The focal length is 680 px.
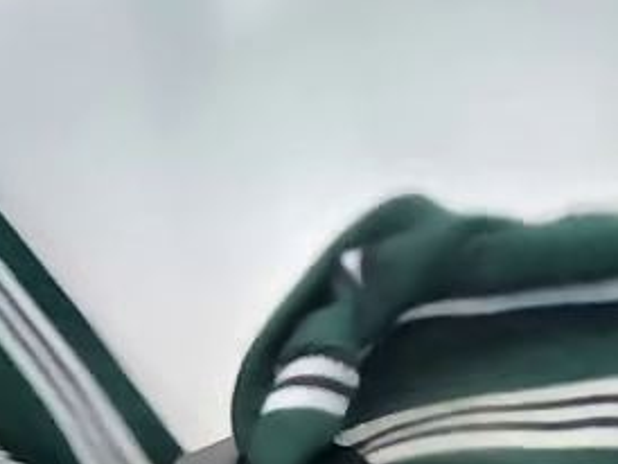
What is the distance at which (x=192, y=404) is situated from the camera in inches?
4.29

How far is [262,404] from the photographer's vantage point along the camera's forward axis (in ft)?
0.264

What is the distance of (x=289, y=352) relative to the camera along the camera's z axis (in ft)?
0.282

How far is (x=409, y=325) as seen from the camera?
0.093 m

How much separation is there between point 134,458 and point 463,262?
0.175 ft

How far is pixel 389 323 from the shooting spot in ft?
0.302

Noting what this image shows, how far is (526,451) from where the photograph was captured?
0.284 ft

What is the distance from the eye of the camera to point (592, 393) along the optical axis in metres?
0.091

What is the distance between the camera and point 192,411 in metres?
0.106

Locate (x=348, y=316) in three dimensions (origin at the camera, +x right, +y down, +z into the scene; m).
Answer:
(0.005, 0.011, 0.090)

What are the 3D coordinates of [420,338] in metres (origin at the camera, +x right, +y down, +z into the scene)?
(0.015, 0.014, 0.093)

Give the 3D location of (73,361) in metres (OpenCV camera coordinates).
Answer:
(-0.039, 0.021, 0.109)

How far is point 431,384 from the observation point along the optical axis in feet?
0.300
